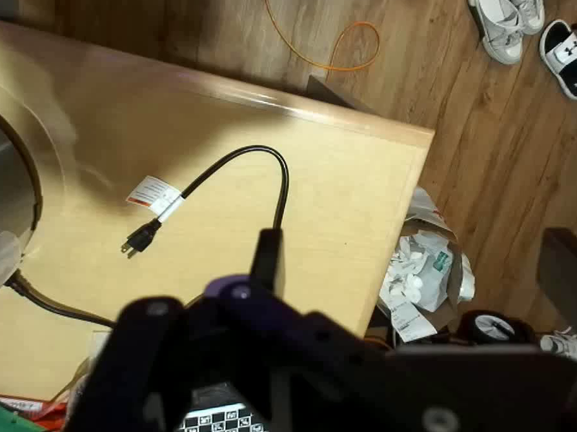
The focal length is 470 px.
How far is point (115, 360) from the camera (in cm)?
9.3
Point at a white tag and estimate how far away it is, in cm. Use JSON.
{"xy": [155, 193], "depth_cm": 62.5}
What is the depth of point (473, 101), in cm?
148.4
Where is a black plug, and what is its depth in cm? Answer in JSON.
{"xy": [138, 242], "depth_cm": 64.7}
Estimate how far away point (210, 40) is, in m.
1.288
